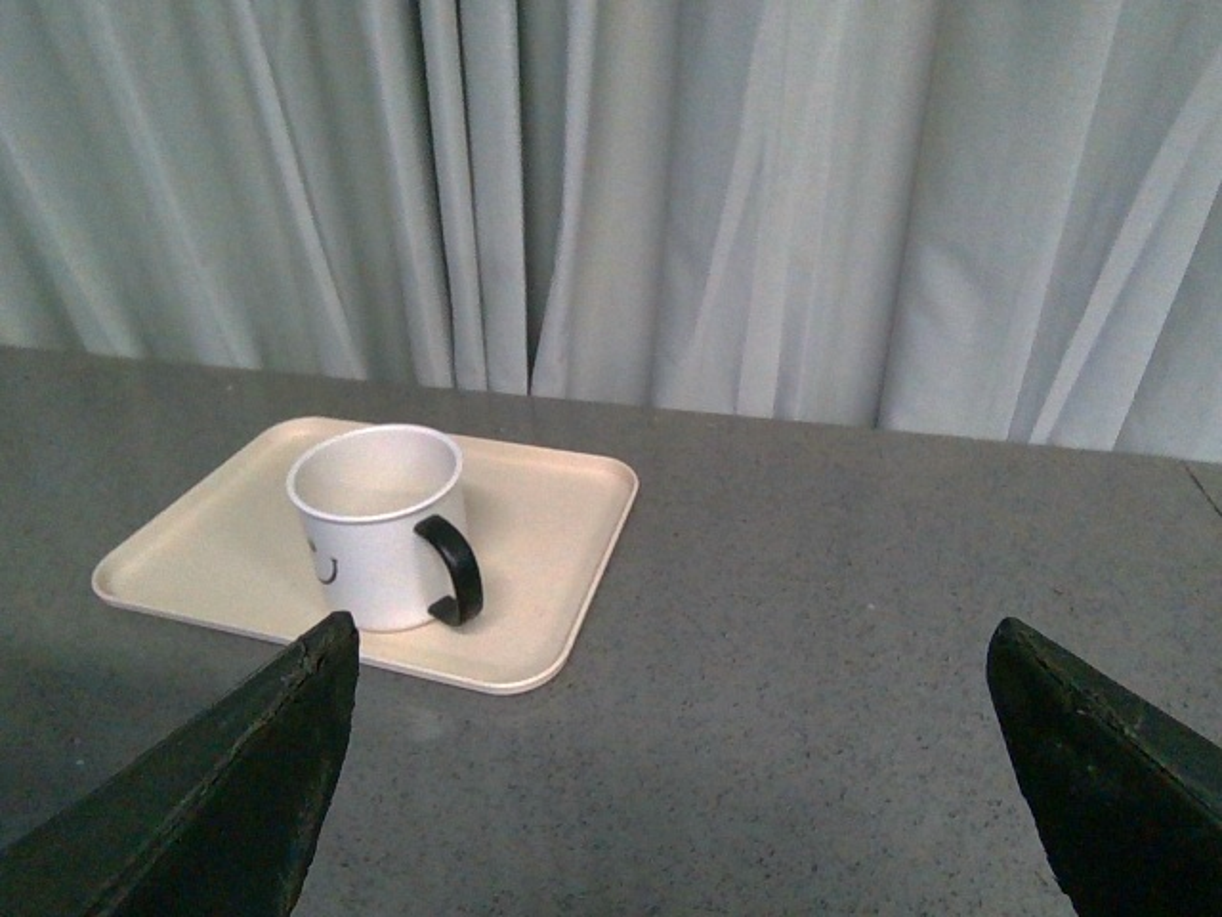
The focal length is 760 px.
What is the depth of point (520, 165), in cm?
58.6
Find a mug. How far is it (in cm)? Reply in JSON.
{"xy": [375, 491], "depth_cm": 48.4}
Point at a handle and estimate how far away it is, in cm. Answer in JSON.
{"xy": [455, 610], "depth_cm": 43.0}
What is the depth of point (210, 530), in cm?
52.9
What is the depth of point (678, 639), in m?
0.438
